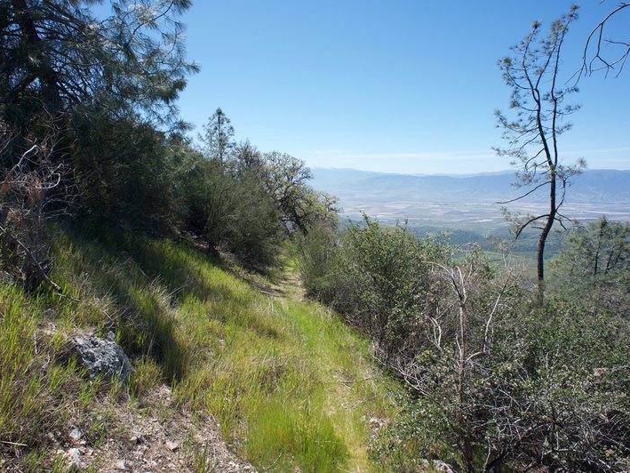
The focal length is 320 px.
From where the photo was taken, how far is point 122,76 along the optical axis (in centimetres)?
522

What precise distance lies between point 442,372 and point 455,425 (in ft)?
1.35

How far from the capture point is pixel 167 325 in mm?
3359

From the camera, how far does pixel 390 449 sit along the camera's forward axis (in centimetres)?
279

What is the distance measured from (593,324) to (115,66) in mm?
7365

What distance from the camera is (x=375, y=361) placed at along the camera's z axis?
505cm

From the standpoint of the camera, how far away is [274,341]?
173 inches

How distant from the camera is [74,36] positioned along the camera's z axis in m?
4.87

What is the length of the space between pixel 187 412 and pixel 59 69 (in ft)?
17.4

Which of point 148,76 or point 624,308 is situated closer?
point 148,76

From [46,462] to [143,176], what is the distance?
5.65 m

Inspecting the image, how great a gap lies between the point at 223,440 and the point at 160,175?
224 inches

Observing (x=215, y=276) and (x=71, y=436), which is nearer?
(x=71, y=436)

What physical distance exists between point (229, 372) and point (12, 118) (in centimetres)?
464

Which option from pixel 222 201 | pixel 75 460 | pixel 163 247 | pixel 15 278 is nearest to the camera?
pixel 75 460

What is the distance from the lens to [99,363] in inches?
89.0

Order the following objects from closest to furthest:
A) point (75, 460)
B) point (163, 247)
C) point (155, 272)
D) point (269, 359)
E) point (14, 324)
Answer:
1. point (75, 460)
2. point (14, 324)
3. point (269, 359)
4. point (155, 272)
5. point (163, 247)

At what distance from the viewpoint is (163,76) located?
5778 millimetres

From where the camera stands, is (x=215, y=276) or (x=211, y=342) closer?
(x=211, y=342)

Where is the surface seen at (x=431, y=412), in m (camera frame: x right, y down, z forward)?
(0.99, 1.51, 2.82)

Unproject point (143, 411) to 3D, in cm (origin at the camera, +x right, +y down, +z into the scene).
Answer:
(-122, 124, 225)

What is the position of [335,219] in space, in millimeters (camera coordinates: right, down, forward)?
(1176, -1024, 19316)

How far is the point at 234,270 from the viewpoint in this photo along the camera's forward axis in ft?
31.2
